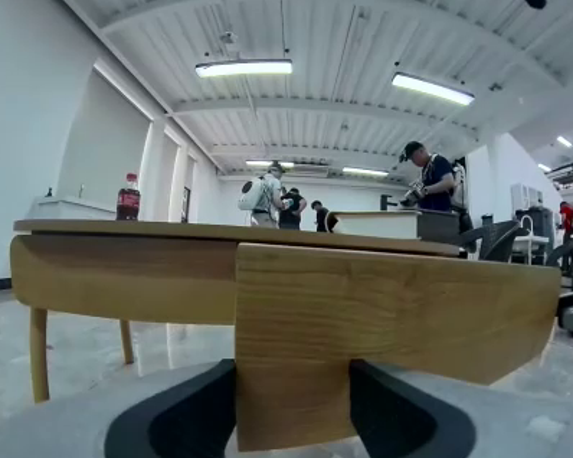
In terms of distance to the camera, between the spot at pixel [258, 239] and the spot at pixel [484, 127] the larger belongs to the spot at pixel [484, 127].
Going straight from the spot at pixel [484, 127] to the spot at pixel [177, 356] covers 523.7 cm.
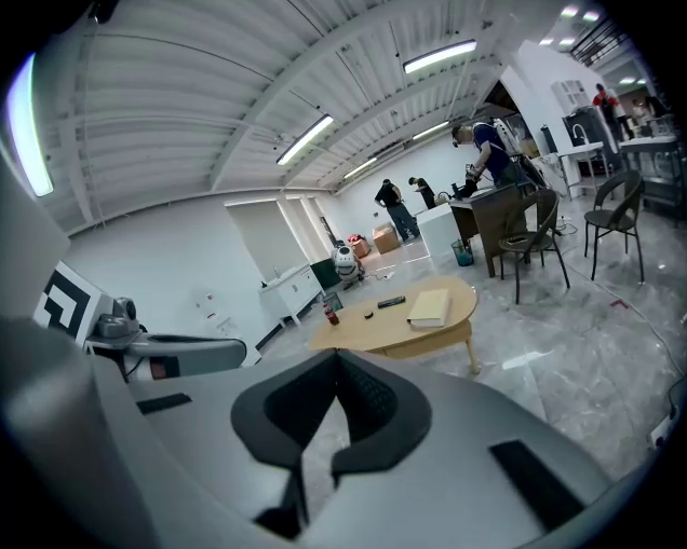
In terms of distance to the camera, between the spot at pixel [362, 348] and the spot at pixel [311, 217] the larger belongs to the spot at pixel [311, 217].
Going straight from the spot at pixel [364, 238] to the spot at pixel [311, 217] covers 188.8 cm.
